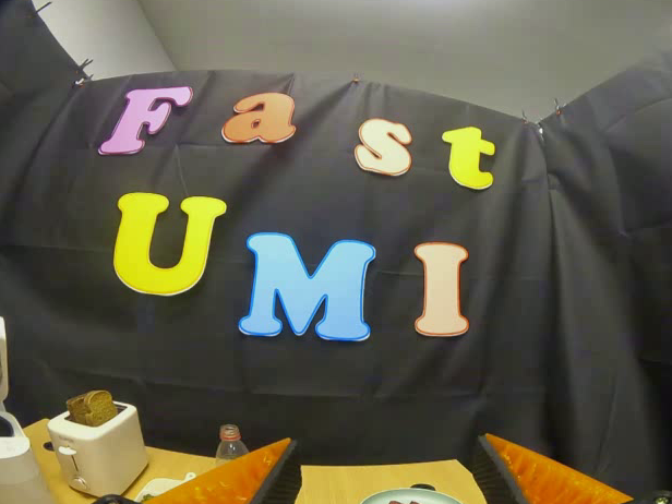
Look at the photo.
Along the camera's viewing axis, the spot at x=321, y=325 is 91.5 cm out.
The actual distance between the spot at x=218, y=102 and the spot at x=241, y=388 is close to 100.7 cm.
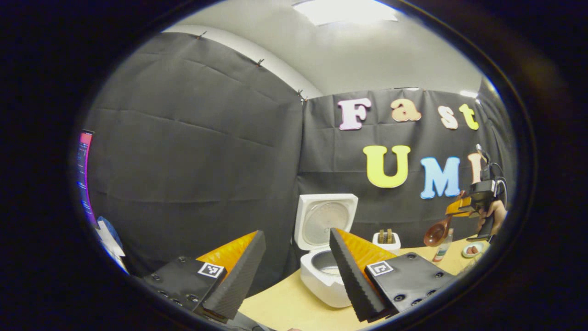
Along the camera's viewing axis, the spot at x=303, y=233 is 47.8 cm out.
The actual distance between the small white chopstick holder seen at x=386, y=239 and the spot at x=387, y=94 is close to 125.5 cm.
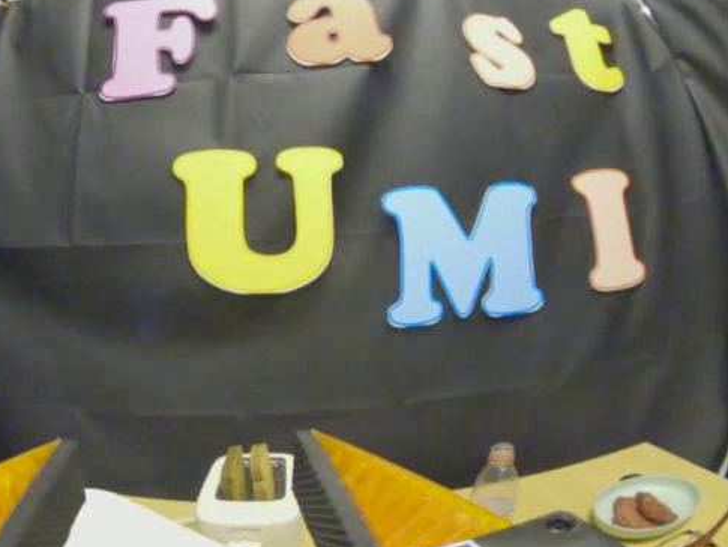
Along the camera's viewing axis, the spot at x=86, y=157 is 88.5 cm out.
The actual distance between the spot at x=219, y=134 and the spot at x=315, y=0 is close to 47.1 cm.
